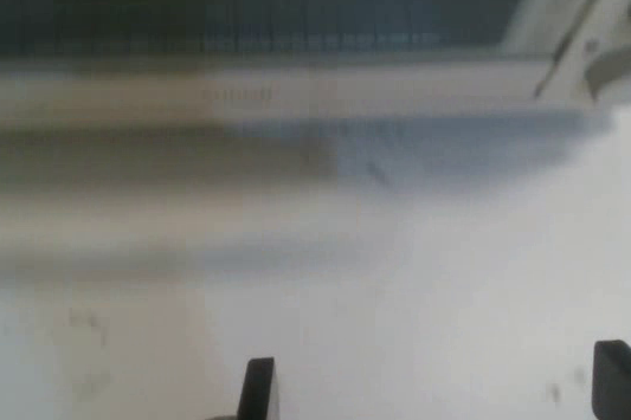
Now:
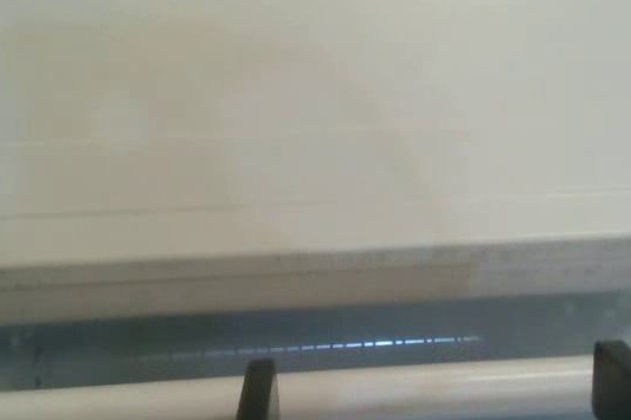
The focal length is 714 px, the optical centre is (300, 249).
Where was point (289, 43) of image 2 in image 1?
out of view
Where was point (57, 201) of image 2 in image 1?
out of view
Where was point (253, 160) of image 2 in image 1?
out of view
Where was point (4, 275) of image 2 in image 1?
out of view
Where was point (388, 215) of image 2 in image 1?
out of view
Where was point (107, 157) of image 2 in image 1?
out of view
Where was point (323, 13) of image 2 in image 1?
out of view
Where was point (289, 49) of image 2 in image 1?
out of view
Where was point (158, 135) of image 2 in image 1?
out of view
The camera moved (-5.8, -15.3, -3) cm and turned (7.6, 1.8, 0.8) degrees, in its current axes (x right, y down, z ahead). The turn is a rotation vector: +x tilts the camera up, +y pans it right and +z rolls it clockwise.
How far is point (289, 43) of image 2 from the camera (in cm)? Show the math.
Same point in image 1: out of view, so can't triangulate
Depth ≈ 30.1 cm
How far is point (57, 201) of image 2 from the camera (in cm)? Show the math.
Same point in image 1: out of view, so can't triangulate
Depth ≈ 26.7 cm
